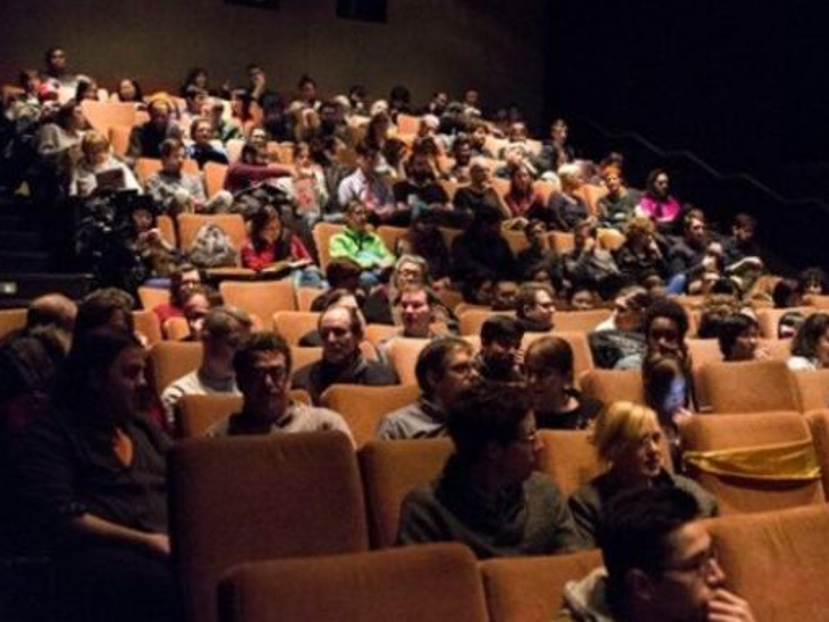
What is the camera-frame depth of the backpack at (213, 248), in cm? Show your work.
Opposite edges: (187, 254), (239, 254)
True size parallel to the image plane ≈ 25.4 cm
Size in pixels = 239 − 187 = 52 px
Focal length ≈ 1260 px
Distance from the camera = focal length × true size / size in pixels = 1260 × 25.4 / 52 = 615.5 cm
